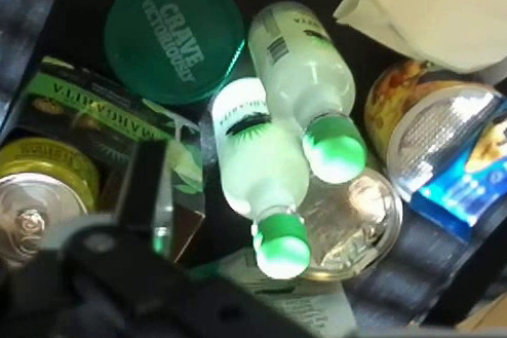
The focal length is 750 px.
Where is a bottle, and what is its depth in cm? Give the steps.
Pixel: (305, 72)
Edges: (269, 107), (352, 78)
Size in pixels = √((352 - 269)² + (107 - 78)²) = 88 px
True size ≈ 4.5 cm
Depth = focal length × true size / size in pixels = 750 × 4.5 / 88 = 38.4 cm
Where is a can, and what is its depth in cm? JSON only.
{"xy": [36, 192], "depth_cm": 34.2}
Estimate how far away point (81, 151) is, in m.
0.371
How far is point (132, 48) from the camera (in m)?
0.466
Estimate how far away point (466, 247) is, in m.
0.557
